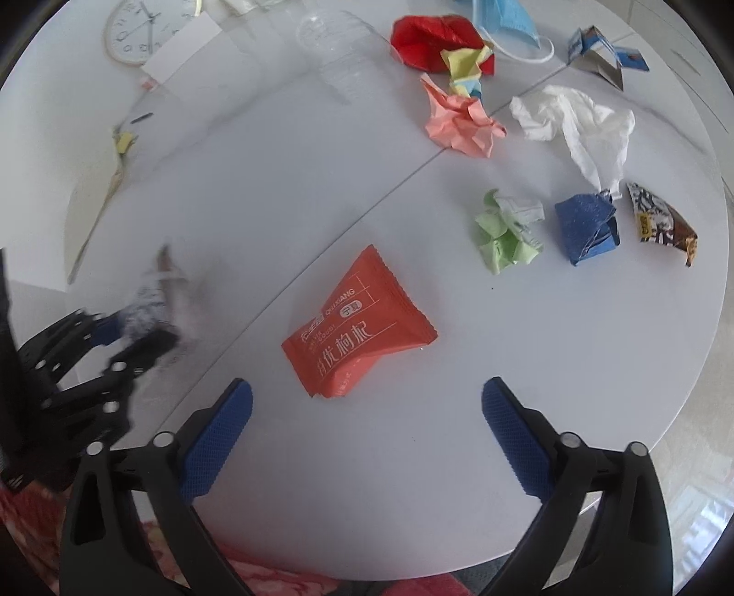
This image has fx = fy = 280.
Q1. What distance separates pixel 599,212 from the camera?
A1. 3.5 in

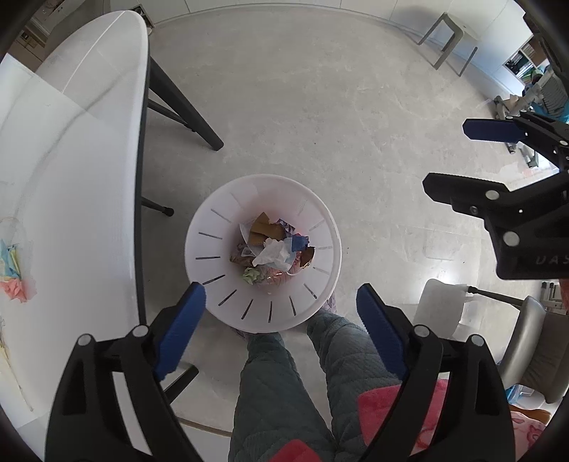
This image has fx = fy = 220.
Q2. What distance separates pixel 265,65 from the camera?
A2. 35.3 in

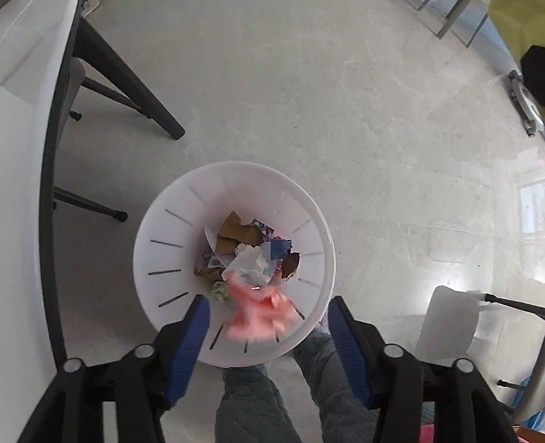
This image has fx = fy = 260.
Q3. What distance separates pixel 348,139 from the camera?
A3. 32.0 in

